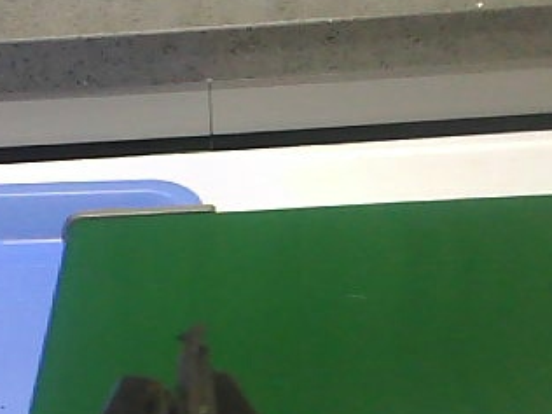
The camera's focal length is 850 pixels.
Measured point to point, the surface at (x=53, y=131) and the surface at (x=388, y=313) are 32.5 centimeters apart.
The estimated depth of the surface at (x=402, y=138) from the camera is 63.5 centimeters.
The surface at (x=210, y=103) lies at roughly 60.6 centimeters from the camera.
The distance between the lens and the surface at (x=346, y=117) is 62.1 centimeters.
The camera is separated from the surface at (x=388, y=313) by 38.2 centimeters.
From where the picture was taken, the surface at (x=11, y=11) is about 59.9 centimeters away.
